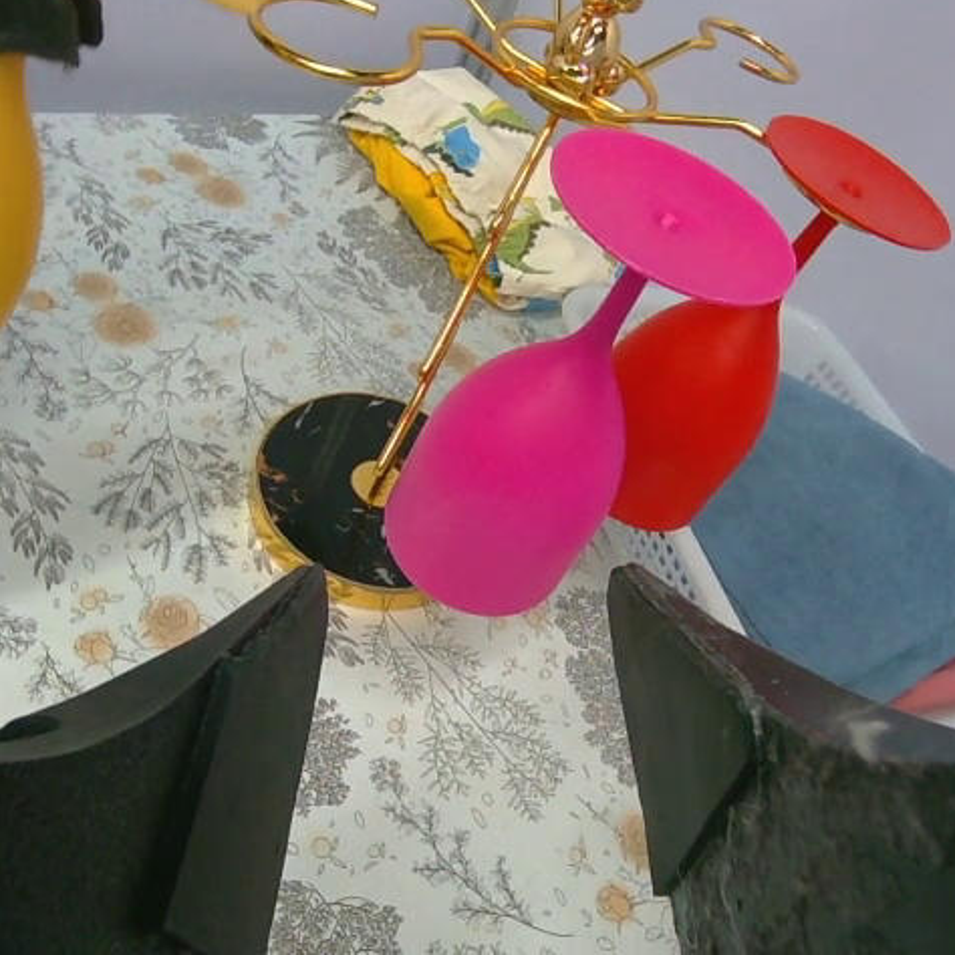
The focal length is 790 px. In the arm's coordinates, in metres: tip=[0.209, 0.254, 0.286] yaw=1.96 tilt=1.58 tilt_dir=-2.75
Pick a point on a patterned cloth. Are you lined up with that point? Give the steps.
Patterned cloth: pixel (19, 547)
Going straight down, the gripper lands at: (264, 905)
Gap right in the image ≈ -0.154 m
Gap up in the image ≈ 0.156 m
Image right, in the arm's axes = (cos(yaw), sin(yaw)) = (cos(1.96), sin(1.96)) = (-0.379, 0.925)
Image up, in the arm's axes = (-sin(yaw), cos(yaw)) = (-0.925, -0.379)
Move = gap right * image right + gap up * image up = -0.154 * (-0.379, 0.925) + 0.156 * (-0.925, -0.379) = (-0.086, -0.202) m
New position = tip + move = (0.209, 0.254) + (-0.086, -0.202) = (0.123, 0.052) m
Length of the move = sqrt((-0.086)^2 + (-0.202)^2) = 0.220 m
Lined up (within 0.02 m)? 0.220 >= 0.02, so no
